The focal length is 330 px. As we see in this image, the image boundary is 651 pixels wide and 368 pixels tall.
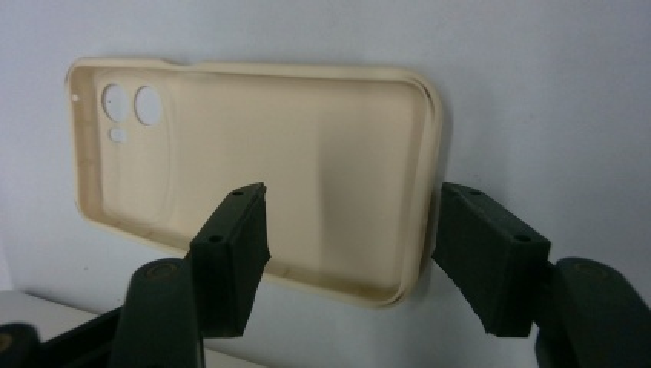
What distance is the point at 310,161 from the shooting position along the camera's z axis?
0.415ft

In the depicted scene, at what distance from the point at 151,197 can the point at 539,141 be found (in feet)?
0.536

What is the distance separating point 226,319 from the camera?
6.6cm

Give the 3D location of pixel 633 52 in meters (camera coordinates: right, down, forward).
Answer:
(0.081, -0.035, 0.087)

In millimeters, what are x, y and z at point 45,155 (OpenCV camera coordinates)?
(-162, -17, 191)

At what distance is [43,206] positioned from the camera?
20.1cm

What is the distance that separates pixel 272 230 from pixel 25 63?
17.3 cm

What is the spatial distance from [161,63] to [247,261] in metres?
0.108

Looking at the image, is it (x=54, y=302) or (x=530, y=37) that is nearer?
(x=530, y=37)

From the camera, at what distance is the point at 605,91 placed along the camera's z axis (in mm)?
91

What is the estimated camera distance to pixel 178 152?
150 millimetres

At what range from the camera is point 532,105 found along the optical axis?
0.098 meters

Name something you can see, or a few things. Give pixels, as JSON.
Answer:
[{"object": "beige flexible phone case", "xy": [254, 175]}]

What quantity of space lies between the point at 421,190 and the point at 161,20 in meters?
0.129

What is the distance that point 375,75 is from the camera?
0.107 metres

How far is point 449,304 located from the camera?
0.118m

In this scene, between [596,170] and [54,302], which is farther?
[54,302]
